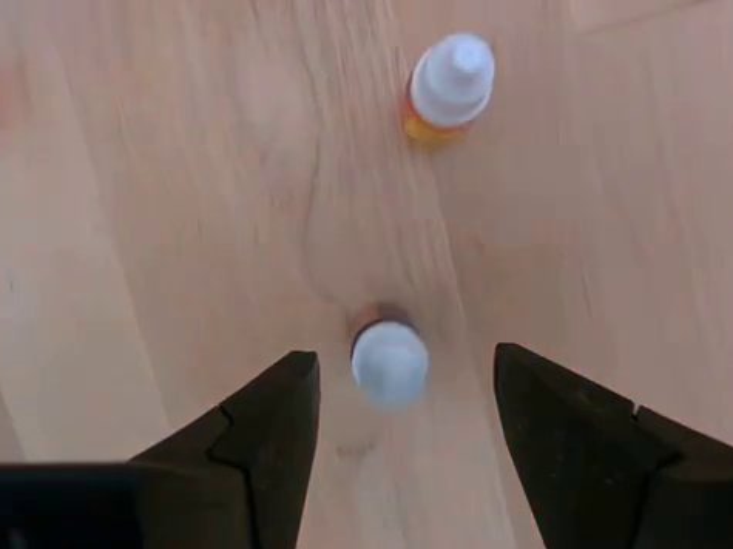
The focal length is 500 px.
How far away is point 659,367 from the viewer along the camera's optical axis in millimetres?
146

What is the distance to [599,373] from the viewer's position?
14.6 cm

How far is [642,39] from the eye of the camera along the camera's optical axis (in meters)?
0.138

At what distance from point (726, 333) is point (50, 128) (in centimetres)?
20.3

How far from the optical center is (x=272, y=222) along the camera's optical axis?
0.463 ft

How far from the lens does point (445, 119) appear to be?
113 mm

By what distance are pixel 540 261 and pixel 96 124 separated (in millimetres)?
131

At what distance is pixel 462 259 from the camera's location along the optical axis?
143 millimetres

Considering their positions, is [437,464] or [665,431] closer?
[665,431]

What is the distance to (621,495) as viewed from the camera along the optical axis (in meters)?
0.064

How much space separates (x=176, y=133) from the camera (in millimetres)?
139

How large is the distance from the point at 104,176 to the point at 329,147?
0.064 meters

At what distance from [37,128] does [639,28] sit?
170mm

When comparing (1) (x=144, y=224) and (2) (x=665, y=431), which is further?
(1) (x=144, y=224)

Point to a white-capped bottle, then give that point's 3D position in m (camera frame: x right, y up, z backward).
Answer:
(389, 363), at (0.005, -0.019, -0.107)

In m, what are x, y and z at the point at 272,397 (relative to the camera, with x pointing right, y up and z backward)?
(-0.014, -0.019, -0.076)

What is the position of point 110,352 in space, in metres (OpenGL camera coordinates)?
(-0.075, -0.023, -0.144)
